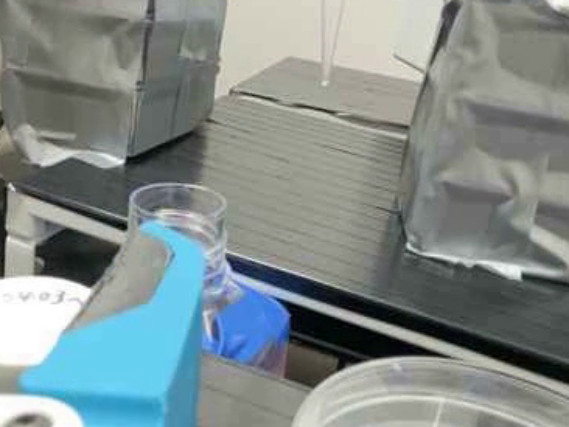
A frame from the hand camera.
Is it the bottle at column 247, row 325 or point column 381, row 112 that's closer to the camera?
the bottle at column 247, row 325

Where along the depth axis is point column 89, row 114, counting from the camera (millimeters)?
351 mm

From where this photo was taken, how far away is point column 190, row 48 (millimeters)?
377 mm

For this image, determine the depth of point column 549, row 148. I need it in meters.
0.288 m

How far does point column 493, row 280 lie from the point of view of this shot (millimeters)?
298 mm

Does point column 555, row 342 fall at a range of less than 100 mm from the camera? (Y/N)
N

